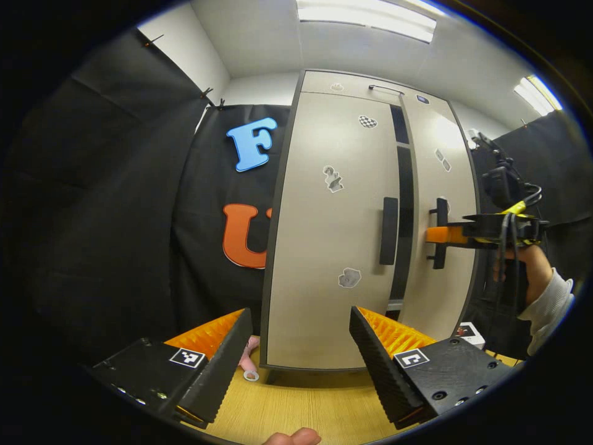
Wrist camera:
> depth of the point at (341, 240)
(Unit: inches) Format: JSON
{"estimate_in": 14.0}
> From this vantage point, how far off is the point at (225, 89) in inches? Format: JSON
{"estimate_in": 47.7}
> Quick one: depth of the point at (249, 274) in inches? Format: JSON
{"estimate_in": 30.3}
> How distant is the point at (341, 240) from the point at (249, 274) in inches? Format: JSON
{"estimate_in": 21.1}
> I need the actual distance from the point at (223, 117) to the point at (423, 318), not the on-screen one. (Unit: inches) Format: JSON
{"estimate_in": 49.6}
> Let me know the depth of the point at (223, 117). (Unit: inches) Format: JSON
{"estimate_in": 35.2}
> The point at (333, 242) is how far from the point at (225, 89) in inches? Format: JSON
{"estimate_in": 66.4}
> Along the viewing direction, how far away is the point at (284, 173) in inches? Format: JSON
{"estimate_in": 14.8}
